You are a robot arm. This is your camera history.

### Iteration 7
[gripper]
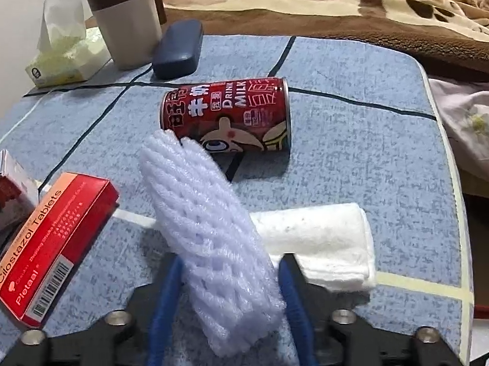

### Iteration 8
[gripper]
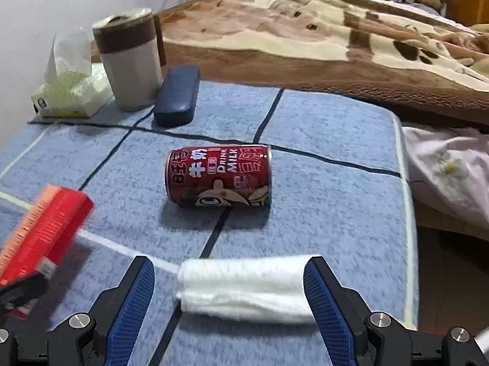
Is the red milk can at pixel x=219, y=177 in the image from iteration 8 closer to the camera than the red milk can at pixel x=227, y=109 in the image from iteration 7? No.
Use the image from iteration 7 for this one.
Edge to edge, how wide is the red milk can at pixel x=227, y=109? 4.8 cm.
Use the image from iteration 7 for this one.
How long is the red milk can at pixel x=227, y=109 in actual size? 8.5 cm.
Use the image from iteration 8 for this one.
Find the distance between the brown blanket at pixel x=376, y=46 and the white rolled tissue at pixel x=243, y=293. 78.0 cm.
